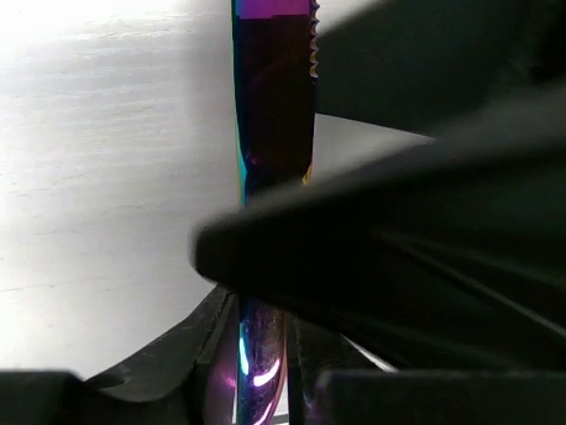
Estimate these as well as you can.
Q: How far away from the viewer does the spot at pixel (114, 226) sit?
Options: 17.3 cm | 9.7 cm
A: 17.3 cm
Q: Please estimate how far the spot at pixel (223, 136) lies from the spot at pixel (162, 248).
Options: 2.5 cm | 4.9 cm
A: 4.9 cm
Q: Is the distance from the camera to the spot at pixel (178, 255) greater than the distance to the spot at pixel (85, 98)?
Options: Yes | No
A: Yes
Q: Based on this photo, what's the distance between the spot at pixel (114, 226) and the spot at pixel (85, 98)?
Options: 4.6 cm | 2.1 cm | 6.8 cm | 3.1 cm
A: 4.6 cm
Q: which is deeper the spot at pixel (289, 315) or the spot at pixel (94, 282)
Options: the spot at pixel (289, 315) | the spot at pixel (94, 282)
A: the spot at pixel (94, 282)
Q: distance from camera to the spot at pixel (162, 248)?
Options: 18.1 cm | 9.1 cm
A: 18.1 cm
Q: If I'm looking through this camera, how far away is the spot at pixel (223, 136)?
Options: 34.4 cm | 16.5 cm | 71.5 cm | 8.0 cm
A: 16.5 cm
